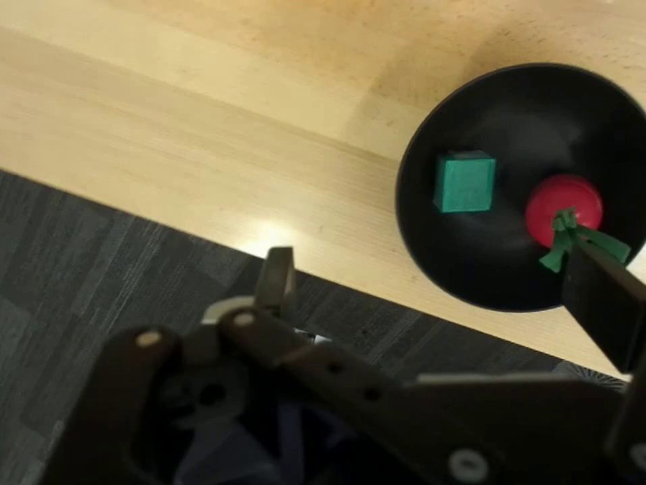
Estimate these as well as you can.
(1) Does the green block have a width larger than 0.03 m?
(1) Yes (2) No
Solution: 1
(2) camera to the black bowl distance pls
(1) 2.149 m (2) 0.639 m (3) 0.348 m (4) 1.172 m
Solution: 3
